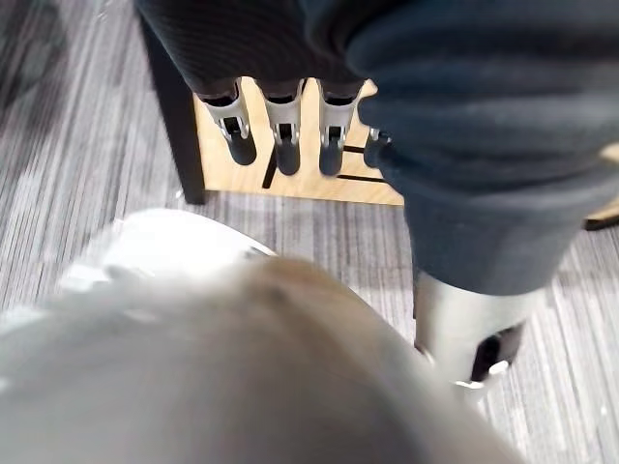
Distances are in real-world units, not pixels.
Judging from the image, how far is point 316,328 from point 216,362? Tell me briefly. -> Straight line: 4.9 cm.
Work out how far point 316,328 is from the camera's viewpoint. Answer in a sentence. -> It's about 14.4 cm away.
Give me the range from the camera to point 216,362. Tell me briefly. -> Around 13.5 cm.
Which object has the greater depth, point 188,303 or point 23,121? Answer in a sentence. -> Point 23,121 sits farther back.
Identify the one closer to the camera: point 213,427 or point 423,79. Tell me briefly. -> Point 423,79.
How far from the camera would you say point 422,313 is? Answer in a sentence. -> Point 422,313 sits about 9.2 cm away.
